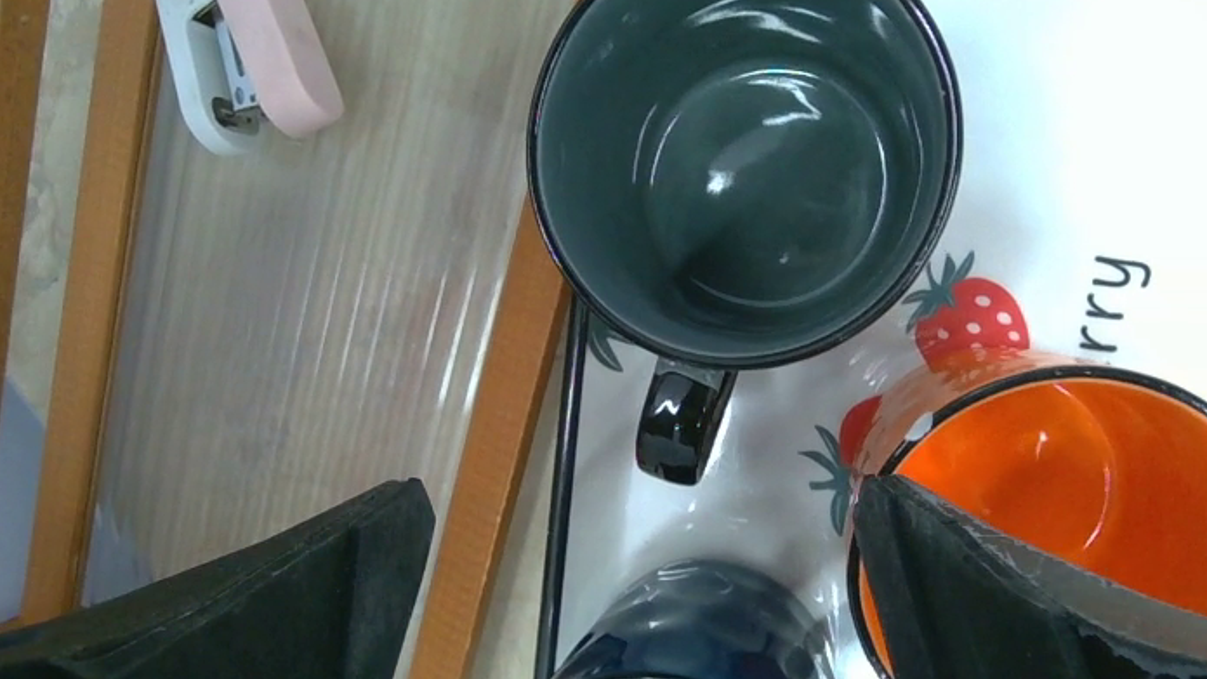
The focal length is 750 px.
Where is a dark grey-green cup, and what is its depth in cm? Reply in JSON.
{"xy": [747, 101], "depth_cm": 23.0}
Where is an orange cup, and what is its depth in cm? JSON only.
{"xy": [1075, 450], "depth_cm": 22.6}
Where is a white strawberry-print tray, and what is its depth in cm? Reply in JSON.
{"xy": [1181, 214], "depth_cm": 21.6}
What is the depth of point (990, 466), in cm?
23.1
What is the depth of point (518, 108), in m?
0.250
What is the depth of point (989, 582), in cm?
9.3
